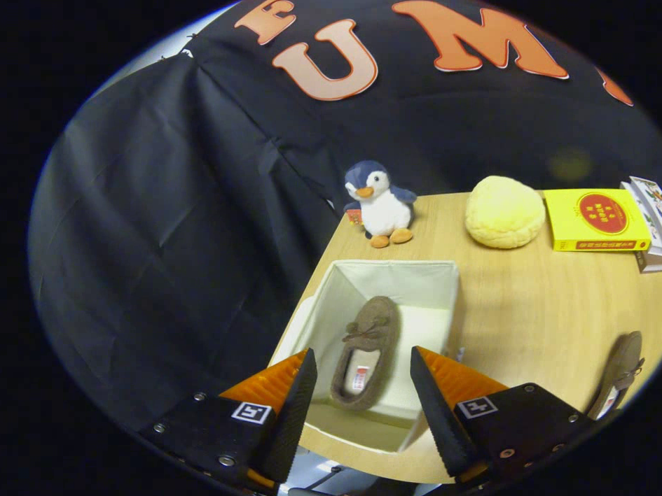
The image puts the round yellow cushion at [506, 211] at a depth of 31.3cm.
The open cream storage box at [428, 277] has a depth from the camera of 27.8cm.
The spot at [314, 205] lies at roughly 95.5cm from the camera.
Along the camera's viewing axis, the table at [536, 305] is 26.4cm out.
